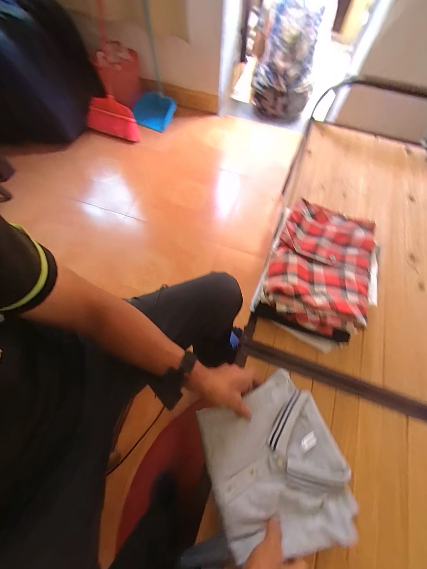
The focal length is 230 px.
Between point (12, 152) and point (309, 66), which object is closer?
point (12, 152)

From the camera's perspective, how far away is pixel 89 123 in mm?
1384

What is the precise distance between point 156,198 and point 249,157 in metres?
0.664

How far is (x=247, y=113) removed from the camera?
5.297 ft

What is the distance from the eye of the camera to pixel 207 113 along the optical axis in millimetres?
1637

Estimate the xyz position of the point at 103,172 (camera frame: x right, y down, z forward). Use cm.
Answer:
(-62.1, -63.3, 128.5)

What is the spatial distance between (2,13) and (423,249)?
1.970 metres

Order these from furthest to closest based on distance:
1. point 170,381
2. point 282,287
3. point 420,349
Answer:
point 420,349 > point 282,287 > point 170,381

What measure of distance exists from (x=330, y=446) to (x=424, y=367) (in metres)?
0.287

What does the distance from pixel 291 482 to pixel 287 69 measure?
197.6cm

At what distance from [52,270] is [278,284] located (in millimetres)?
388

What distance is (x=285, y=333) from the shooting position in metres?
0.533

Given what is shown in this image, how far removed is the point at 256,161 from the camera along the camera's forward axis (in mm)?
1427

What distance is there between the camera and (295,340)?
0.532 metres

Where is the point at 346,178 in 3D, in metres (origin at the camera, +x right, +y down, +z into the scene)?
(0.442, -0.351, 0.755)

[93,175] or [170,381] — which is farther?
[93,175]

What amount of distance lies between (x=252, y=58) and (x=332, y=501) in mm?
2845

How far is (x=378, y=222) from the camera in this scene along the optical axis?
0.687 meters

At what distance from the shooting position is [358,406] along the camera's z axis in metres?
0.481

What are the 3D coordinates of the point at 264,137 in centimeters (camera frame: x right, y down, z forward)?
(33.1, -95.3, 147.4)

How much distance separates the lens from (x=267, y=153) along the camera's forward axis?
56.64 inches

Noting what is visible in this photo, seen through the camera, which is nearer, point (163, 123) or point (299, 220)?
point (299, 220)

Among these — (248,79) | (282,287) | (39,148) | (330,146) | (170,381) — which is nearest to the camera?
(170,381)
